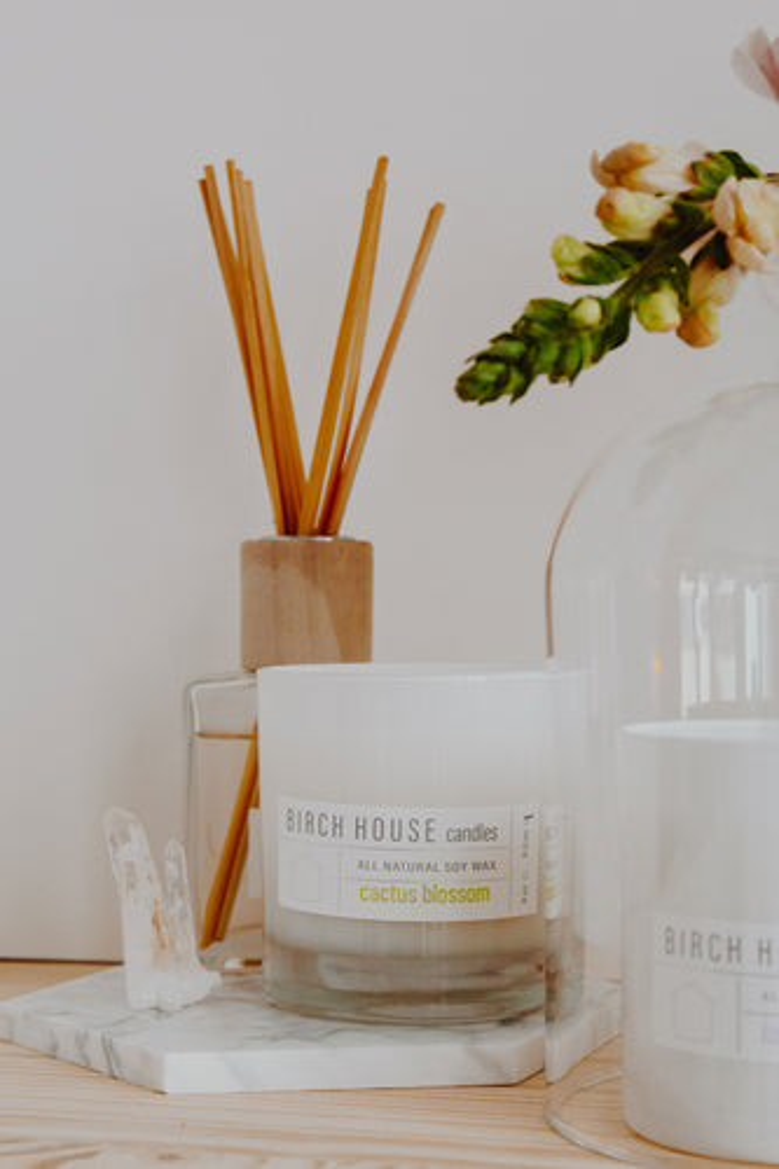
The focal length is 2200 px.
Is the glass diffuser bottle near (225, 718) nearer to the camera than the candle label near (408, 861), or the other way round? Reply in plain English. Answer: Between the candle label near (408, 861) and the glass diffuser bottle near (225, 718), the lens is nearest to the candle label.
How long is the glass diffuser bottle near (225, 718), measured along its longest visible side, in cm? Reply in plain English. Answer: The span of the glass diffuser bottle near (225, 718) along its longest direction is 12 centimeters.
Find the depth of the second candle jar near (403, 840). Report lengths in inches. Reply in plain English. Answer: Relative to the camera, the second candle jar near (403, 840) sits at a depth of 22 inches.
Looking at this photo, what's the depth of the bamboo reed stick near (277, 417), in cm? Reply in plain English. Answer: The bamboo reed stick near (277, 417) appears at a camera distance of 66 centimeters.
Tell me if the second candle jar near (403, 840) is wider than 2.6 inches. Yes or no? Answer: Yes.
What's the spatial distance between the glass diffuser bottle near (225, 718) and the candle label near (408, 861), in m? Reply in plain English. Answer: Measured point to point, the glass diffuser bottle near (225, 718) and the candle label near (408, 861) are 0.11 meters apart.
